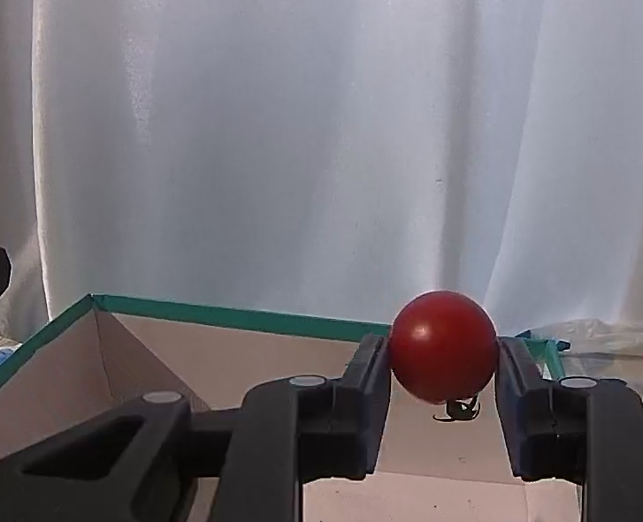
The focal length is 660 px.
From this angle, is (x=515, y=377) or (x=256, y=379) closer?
(x=515, y=377)

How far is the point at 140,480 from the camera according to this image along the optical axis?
72 mm

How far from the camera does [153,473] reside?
7.6cm

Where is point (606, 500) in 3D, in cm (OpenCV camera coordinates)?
(2.9, 2.7, 6.3)

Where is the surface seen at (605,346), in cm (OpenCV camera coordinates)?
(22.5, 7.3, 49.3)

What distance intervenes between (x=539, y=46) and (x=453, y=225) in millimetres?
143

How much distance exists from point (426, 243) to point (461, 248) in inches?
1.08

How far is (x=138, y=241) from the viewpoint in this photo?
0.480 m

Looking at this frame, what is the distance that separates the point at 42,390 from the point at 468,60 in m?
0.341

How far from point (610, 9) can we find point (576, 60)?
44 millimetres

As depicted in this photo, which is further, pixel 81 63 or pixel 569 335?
pixel 569 335

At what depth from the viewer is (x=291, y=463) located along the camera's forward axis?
78mm

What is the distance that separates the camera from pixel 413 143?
446 millimetres

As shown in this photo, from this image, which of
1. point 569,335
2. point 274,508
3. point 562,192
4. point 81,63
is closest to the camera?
point 274,508

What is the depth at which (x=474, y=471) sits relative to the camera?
384 mm

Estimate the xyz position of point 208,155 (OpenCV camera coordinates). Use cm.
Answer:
(-8.0, -7.3, 45.5)

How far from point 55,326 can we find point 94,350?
45mm

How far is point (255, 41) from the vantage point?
0.420m

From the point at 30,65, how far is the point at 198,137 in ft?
0.461

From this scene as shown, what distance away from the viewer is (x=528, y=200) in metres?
0.461

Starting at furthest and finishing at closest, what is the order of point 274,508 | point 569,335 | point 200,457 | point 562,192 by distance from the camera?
point 569,335 → point 562,192 → point 200,457 → point 274,508

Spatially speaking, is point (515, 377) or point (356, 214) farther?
point (356, 214)

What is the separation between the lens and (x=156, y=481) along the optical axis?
3.02 inches
